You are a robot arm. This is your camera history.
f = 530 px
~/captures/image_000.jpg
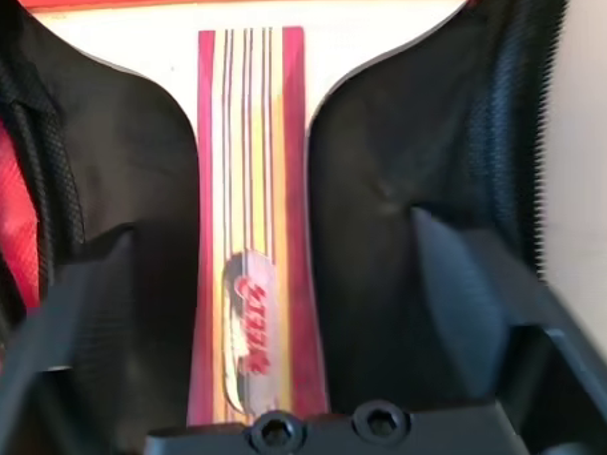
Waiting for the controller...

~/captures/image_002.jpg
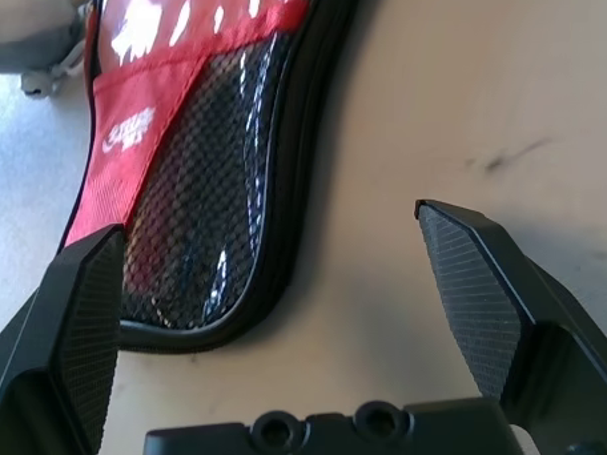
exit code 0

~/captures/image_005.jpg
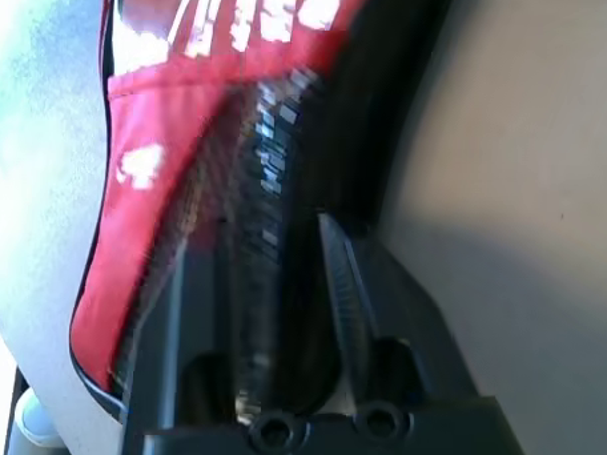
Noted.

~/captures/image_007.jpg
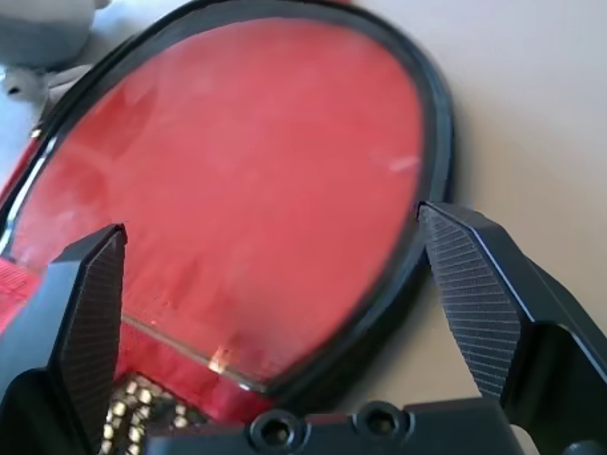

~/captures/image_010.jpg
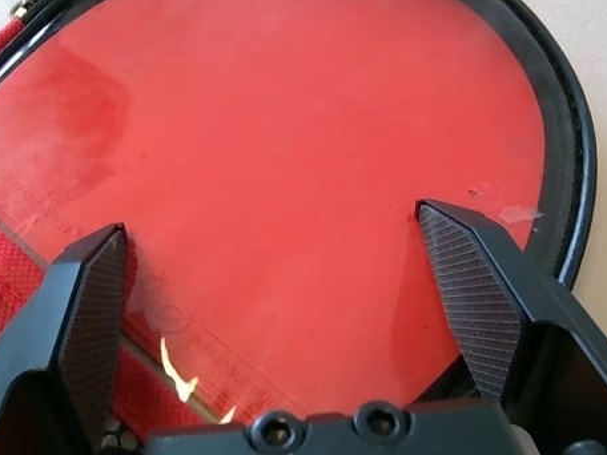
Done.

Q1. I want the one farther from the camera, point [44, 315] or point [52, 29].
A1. I'd go with point [52, 29].

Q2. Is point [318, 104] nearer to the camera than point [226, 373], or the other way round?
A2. The closer one is point [226, 373].

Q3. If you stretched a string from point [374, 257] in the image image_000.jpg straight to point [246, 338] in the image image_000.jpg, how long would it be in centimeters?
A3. Close to 3.4 centimetres.

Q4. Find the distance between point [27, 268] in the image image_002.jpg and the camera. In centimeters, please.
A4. 25.7 centimetres.

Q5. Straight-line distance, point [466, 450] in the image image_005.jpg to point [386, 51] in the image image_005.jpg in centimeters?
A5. Roughly 9.8 centimetres.

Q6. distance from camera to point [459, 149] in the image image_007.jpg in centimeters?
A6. 20.1 centimetres from the camera.

